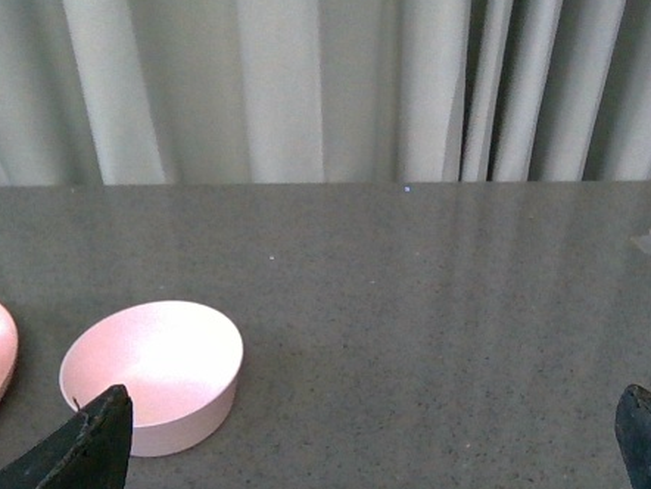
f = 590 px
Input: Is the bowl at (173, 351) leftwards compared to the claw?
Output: Yep
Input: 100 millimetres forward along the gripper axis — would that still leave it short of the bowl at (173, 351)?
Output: Yep
